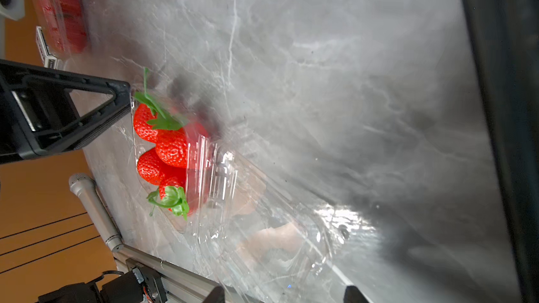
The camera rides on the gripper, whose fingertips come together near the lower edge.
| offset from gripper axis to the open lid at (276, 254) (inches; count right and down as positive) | (-0.3, 1.3) |
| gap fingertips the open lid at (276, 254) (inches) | 2.6 |
